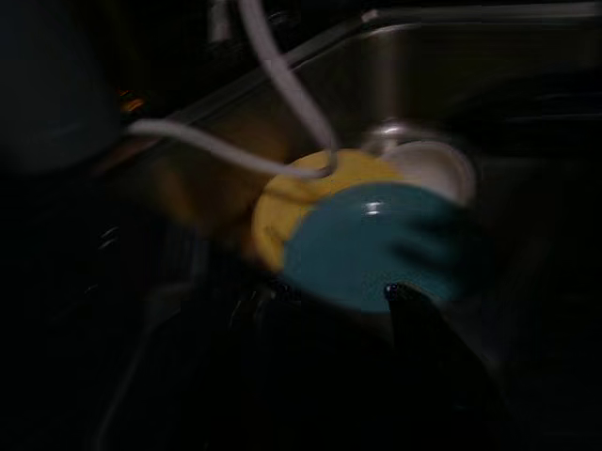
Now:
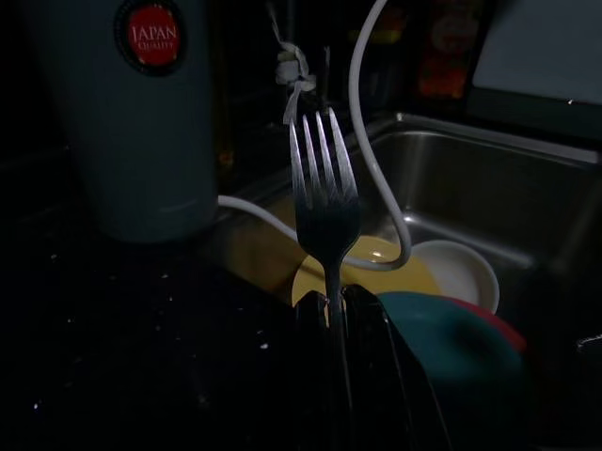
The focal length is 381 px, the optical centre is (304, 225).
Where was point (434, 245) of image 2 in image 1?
[407, 153]
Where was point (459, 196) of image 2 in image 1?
[441, 96]
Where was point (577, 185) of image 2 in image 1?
[571, 55]
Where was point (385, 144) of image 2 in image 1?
[343, 48]
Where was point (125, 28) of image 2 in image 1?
out of view
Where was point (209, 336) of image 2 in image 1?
[62, 245]
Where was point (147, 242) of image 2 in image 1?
[45, 173]
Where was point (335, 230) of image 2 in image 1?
moved
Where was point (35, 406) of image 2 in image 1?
out of view
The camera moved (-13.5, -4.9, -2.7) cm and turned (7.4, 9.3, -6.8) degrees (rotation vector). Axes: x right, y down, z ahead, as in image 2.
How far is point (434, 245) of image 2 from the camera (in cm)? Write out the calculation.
Same point in image 1: (407, 153)
Lens distortion: small
With the camera's turn undone = (407, 153) rotated by (-7.4, -9.3, 6.8) degrees = (347, 213)
Parallax in x = 347 - 434 = -87 px
Pixels from centre = 347 - 304 = 43 px
Depth = (focal length * move right - pixels from centre * move ahead) / parallax = (381 * (-13.5) - 43 * (-2.7)) / (-87) = (-5143.5 - (-116.1)) / (-87) = -5027.4 / (-87) = 57.8 cm
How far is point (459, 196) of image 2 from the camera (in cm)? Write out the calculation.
Same point in image 1: (441, 96)
Lens distortion: small
With the camera's turn undone = (441, 96) rotated by (-7.4, -9.3, 6.8) degrees = (382, 165)
Parallax in x = 382 - 459 = -77 px
Pixels from centre = 382 - 304 = 78 px
Depth = (focal length * move right - pixels from centre * move ahead) / parallax = (381 * (-13.5) - 78 * (-2.7)) / (-77) = (-5143.5 - (-210.6)) / (-77) = -4932.9 / (-77) = 64.1 cm
